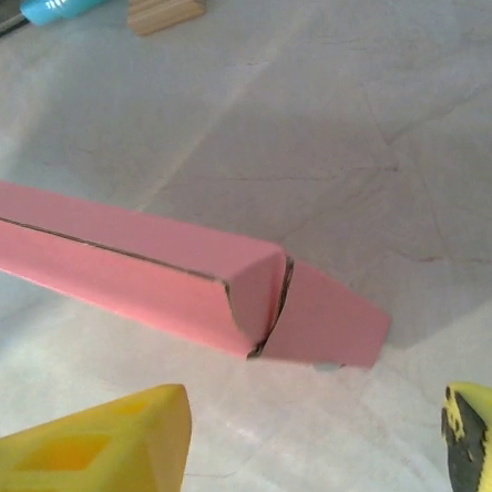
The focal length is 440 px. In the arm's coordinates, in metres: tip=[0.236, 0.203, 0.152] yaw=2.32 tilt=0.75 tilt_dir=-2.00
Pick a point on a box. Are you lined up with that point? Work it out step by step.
Box: at (124, 264)
Where the gripper would land, going straight down: (406, 368)
Error right in the picture ~ -0.050 m
Error up in the picture ~ 0.034 m
Picture right, in the arm's axes = (cos(yaw), sin(yaw)) = (cos(2.32), sin(2.32)) = (-0.681, 0.732)
Picture up, in the arm's axes = (-sin(yaw), cos(yaw)) = (-0.732, -0.681)
Move = error right * picture right + error up * picture up = -0.050 * (-0.681, 0.732) + 0.034 * (-0.732, -0.681) = (0.009, -0.060) m
Target = tip + move = (0.236, 0.203) + (0.009, -0.060) = (0.245, 0.143) m
Distance to move = sqrt(0.009**2 + (-0.060)**2) = 0.061 m
Lined up (within 0.02 m)? 0.061 >= 0.02, so no
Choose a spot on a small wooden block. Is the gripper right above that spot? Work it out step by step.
Small wooden block: at (165, 3)
Where the gripper would land, going straight down: (406, 368)
Error right in the picture ~ -0.153 m
Error up in the picture ~ 0.252 m
Picture right, in the arm's axes = (cos(yaw), sin(yaw)) = (cos(2.32), sin(2.32)) = (-0.681, 0.732)
Picture up, in the arm's axes = (-sin(yaw), cos(yaw)) = (-0.732, -0.681)
Move = error right * picture right + error up * picture up = -0.153 * (-0.681, 0.732) + 0.252 * (-0.732, -0.681) = (-0.080, -0.284) m
Target = tip + move = (0.236, 0.203) + (-0.080, -0.284) = (0.156, -0.081) m
Distance to move = sqrt((-0.080)**2 + (-0.284)**2) = 0.295 m
Lined up (within 0.02 m)? 0.295 >= 0.02, so no
